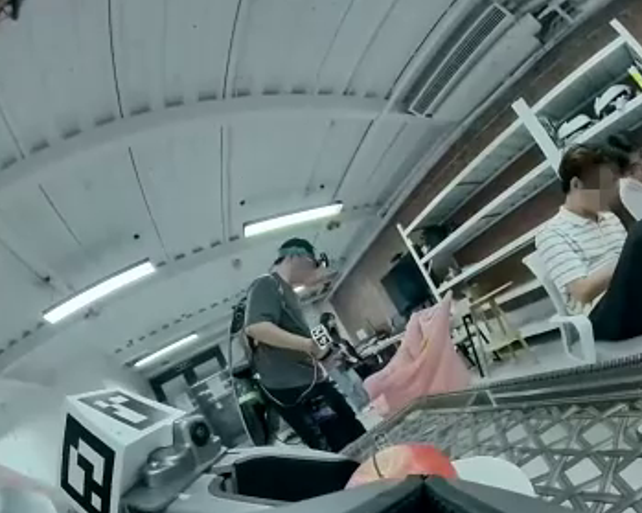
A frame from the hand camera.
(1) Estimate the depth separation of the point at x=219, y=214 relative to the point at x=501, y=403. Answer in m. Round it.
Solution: 3.1
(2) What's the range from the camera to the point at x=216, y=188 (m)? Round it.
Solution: 3.0
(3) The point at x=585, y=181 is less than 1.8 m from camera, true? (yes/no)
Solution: yes
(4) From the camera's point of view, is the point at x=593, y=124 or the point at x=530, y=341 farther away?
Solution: point at x=530, y=341
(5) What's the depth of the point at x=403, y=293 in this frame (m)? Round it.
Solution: 4.2
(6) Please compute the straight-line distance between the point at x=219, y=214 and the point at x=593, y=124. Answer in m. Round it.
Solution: 3.6
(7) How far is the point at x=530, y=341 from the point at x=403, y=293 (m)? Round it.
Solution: 2.1
